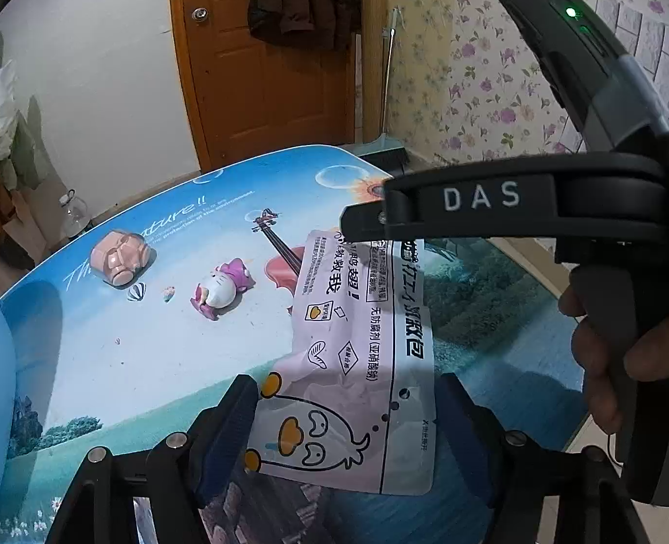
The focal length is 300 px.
[request] For the surface at <299, 170> and the surface at <191, 364>, which is farther from the camera?
[reply] Probably the surface at <299, 170>.
[request] Which of the two, the surface at <595, 350> or the surface at <357, 254>, is further from the camera?
[reply] The surface at <357, 254> is farther.
[request] Okay, the surface at <460, 64> versus the surface at <299, 352>: which one's closer to the camera?
[reply] The surface at <299, 352> is the nearer one.
[request] What's the range from the camera to the surface at <442, 391> in mm?
[reply] 98 millimeters from the camera.
[request] What is the true 3D distance from the surface at <299, 352> to the surface at <460, 64> in mm?
[reply] About 1231 millimeters apart.
[request] Measure how far the surface at <595, 350> and the surface at <357, 254> are from each other. (Unit: mm)
[reply] About 130 millimeters.
[request] How far is it from the surface at <191, 364> over to the surface at <299, 170> in mm?
[reply] roughly 204 millimeters
